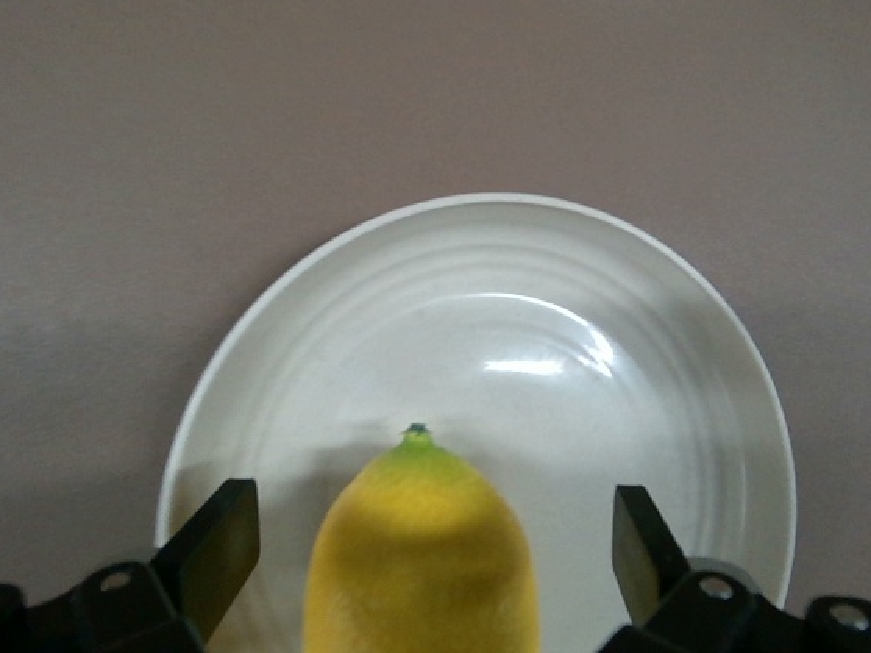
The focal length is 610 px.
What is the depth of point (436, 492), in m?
0.156
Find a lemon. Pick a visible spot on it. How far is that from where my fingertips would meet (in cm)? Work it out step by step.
Where the fingertips would meet: pixel (436, 513), depth ≈ 16.4 cm
Lemon: pixel (419, 560), depth ≈ 14.3 cm
Forward = object depth − fingertip depth = 14.3 − 16.4 = -2.1 cm
Right of the fingertips ≈ -0.3 cm
Down from the fingertips ≈ 0.3 cm
Straight-line distance = √(forward² + right² + down²) = √((-2.1)² + (-0.3)² + 0.3²) = 2.1 cm
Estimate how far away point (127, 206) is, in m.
0.187
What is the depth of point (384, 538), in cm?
14.6
